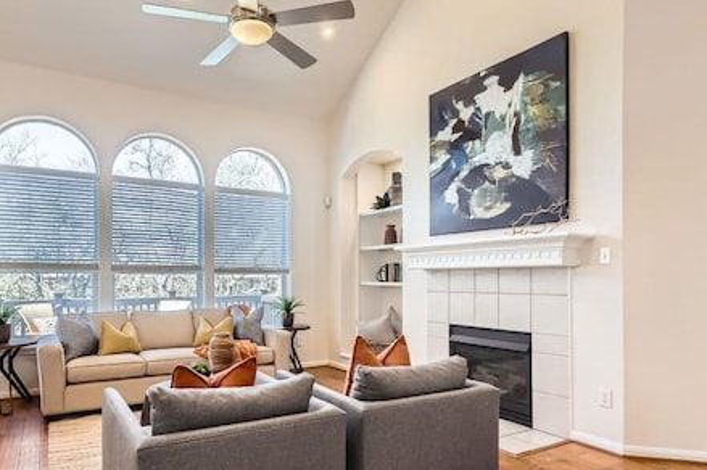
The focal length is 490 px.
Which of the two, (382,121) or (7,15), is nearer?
(7,15)

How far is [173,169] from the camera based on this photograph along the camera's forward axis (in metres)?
5.84

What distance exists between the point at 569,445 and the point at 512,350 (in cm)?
85

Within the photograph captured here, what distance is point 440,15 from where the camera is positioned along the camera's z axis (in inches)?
204

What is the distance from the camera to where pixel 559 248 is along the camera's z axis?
3.74m

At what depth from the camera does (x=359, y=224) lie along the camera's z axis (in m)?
6.69

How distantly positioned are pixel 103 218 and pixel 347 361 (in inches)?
137

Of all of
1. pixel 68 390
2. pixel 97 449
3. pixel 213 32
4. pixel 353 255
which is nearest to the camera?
pixel 97 449

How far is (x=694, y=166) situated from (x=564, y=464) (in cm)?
216

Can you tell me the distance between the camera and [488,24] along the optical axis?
15.3 feet

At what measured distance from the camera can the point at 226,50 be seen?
393 cm

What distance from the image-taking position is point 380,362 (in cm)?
279

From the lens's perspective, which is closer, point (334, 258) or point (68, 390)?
point (68, 390)

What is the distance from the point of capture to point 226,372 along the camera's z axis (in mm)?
2220

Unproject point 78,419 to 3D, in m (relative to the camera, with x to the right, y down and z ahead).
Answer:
(-2.43, 1.63, 4.00)

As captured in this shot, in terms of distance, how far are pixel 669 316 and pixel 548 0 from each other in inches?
101

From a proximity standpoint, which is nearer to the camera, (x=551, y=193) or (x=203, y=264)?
(x=551, y=193)

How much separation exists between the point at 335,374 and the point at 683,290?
12.5ft

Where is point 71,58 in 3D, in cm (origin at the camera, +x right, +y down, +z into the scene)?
(-294, -183, 503)

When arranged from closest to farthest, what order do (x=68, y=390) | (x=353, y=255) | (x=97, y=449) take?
(x=97, y=449), (x=68, y=390), (x=353, y=255)

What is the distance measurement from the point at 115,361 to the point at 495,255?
11.5ft

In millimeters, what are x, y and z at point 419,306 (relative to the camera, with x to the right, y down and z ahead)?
(687, 780, 5293)

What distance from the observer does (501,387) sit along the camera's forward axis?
14.5 feet
